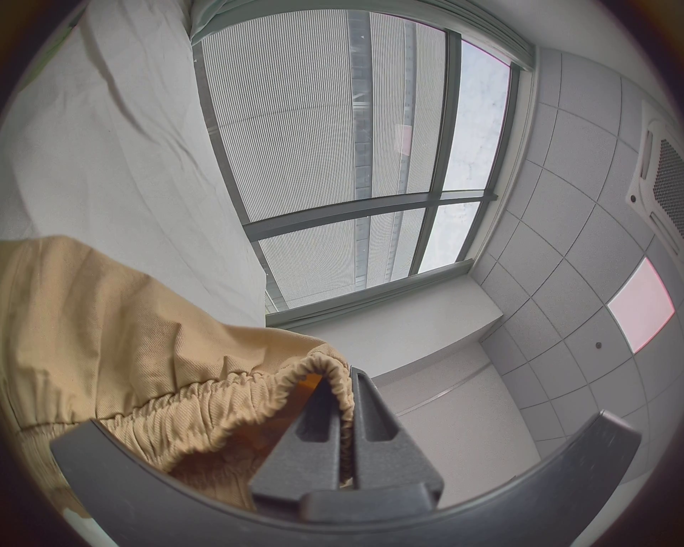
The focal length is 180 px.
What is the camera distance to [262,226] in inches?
49.11

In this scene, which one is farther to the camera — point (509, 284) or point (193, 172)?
point (509, 284)

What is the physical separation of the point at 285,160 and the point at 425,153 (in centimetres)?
109.7

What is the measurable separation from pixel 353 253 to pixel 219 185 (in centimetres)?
118.4

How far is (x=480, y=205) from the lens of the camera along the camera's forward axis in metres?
1.787

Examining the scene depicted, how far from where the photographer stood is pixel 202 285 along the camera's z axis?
1.724 feet

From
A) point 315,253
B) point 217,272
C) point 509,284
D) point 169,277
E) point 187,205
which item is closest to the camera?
point 169,277

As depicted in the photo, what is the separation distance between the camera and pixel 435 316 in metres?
2.002

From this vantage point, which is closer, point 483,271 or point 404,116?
point 404,116

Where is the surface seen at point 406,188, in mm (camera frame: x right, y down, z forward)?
(574, -743, 1471)

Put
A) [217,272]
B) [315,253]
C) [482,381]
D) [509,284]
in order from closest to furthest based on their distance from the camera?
[217,272], [315,253], [509,284], [482,381]

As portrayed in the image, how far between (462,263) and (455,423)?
227.5 cm

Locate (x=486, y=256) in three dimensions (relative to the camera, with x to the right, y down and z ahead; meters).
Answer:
(1.965, -0.230, 2.072)

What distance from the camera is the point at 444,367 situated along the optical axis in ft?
7.510

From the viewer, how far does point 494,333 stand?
7.039 feet

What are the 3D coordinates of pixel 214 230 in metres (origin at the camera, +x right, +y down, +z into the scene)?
(-0.542, -0.189, 0.688)

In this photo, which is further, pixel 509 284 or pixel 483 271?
pixel 483 271

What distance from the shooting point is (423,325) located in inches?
76.14

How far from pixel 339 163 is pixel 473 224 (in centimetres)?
189.0

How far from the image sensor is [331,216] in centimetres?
131.2

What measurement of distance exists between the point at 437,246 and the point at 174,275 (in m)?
2.347

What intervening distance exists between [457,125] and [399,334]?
2.055m

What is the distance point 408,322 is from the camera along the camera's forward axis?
6.406 ft
